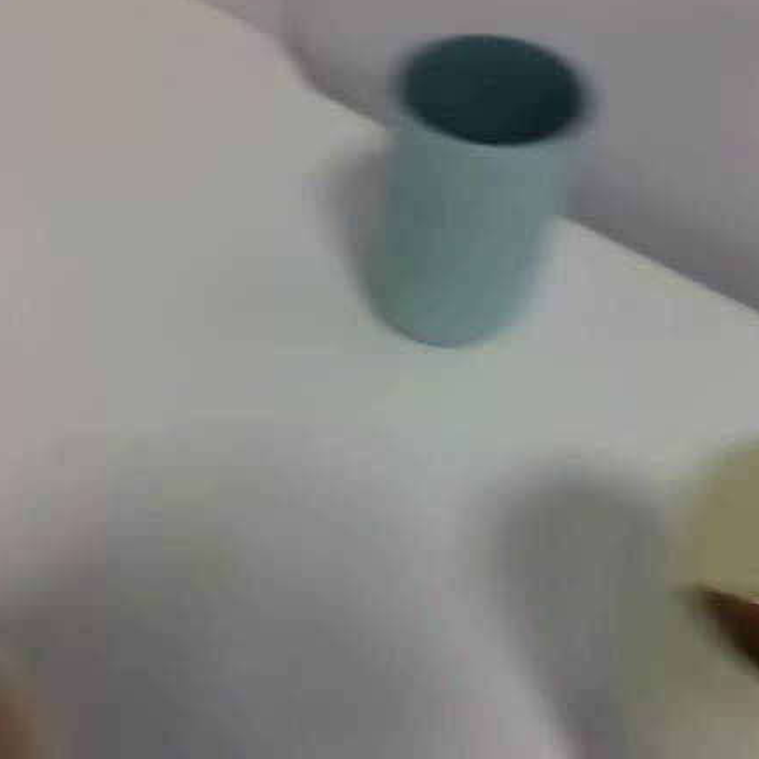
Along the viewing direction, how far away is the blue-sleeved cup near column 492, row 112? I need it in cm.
39.7 centimetres
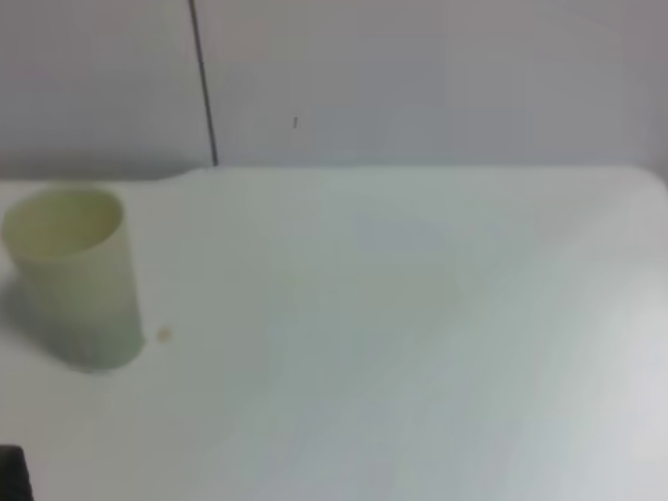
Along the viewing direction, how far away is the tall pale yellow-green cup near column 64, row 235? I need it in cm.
52.5 centimetres
